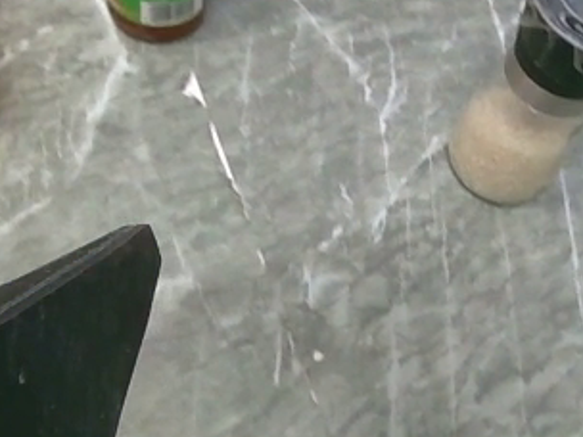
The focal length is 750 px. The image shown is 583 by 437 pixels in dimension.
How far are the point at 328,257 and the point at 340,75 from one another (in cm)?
11.7

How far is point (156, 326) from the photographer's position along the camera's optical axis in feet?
1.148

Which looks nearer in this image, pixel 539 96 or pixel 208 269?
pixel 539 96

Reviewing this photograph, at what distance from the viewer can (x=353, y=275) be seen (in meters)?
0.374

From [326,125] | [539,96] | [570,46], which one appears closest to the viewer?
[570,46]

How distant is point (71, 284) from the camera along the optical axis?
0.119 metres

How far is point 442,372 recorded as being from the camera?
1.165 ft

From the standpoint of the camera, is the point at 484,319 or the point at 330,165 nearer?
the point at 484,319

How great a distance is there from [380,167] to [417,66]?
0.080 m

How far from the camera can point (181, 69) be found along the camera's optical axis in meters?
0.419

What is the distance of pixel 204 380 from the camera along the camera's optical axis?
0.341m

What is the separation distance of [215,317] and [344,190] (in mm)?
95

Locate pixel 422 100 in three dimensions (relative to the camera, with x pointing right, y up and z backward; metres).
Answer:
(0.077, 0.069, -0.432)

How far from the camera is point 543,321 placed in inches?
14.73

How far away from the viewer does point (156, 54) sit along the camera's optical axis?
0.422 m

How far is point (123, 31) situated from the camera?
16.74 inches

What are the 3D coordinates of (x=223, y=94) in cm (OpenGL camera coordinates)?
(-3.6, 6.8, -41.5)

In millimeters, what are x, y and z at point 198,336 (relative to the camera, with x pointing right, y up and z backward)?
(-40, -52, -350)

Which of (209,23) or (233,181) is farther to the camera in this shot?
(209,23)

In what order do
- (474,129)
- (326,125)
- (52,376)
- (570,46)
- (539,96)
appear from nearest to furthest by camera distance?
(52,376) < (570,46) < (539,96) < (474,129) < (326,125)

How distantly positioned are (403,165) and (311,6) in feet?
0.399

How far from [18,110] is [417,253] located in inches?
8.38

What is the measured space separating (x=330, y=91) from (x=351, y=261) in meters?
0.107
